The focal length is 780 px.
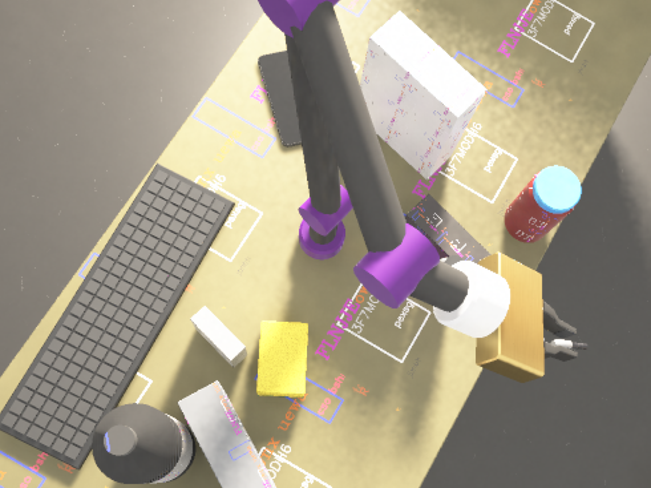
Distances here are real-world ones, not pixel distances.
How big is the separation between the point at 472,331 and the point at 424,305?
0.456 meters

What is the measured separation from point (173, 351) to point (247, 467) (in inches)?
9.93

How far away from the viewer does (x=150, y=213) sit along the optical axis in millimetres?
1168

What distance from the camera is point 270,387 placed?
1.083 metres

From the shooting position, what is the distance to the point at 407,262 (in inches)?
25.98

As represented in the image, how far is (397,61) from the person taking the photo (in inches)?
40.64

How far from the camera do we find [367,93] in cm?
116.6

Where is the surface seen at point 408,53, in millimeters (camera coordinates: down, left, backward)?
(-250, -110, -1037)

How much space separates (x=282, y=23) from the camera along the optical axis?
66.6 cm

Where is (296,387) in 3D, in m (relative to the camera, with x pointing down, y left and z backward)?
(0.200, 0.040, -1.085)

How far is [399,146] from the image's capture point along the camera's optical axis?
1.216m

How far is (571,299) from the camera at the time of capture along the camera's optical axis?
79.04 inches

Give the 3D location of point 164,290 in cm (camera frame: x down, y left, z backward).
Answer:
(6.7, 23.1, -113.6)

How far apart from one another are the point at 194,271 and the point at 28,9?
4.350ft

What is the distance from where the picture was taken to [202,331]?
106.6cm

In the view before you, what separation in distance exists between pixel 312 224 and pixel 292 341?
0.174 m
